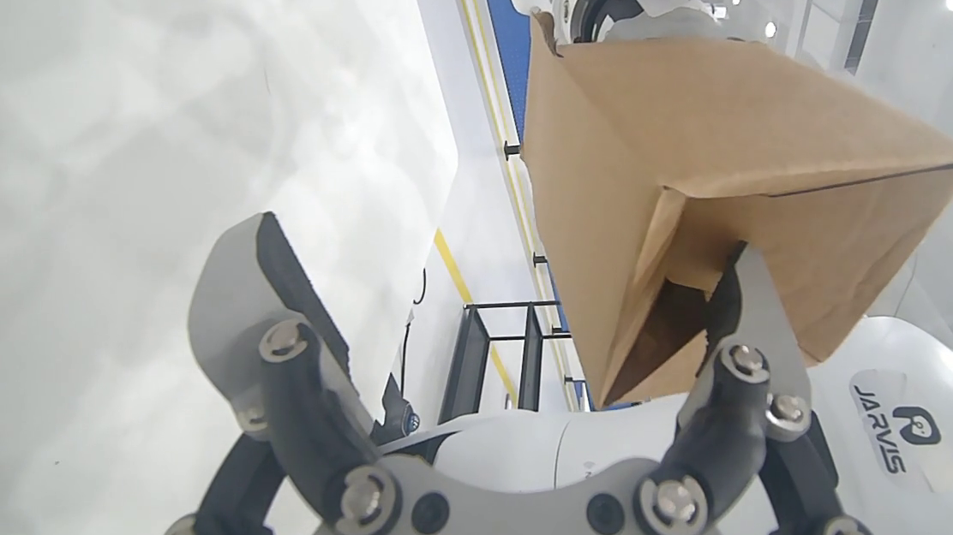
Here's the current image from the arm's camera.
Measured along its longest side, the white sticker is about 0.097 meters.
